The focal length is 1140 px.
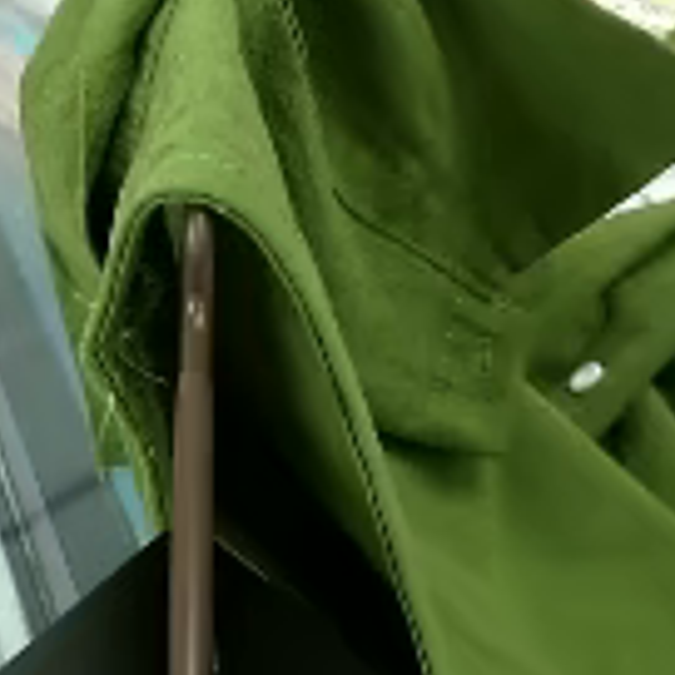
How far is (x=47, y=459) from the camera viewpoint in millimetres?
583

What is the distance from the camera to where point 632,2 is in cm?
72.2

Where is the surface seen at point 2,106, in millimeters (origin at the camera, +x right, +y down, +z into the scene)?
(-263, -183, 887)

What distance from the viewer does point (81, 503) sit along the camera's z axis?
1.811 ft

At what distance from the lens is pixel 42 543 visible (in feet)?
1.773

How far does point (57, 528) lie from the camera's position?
21.47 inches

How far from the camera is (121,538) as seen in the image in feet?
1.739

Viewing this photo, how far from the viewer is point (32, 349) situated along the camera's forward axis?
656mm

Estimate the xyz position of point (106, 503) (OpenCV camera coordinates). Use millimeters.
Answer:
(-113, 82, 550)

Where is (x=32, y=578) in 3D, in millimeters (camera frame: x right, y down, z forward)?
(-146, 115, 527)

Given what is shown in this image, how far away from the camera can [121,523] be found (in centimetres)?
53.8

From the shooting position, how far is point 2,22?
1.000 meters
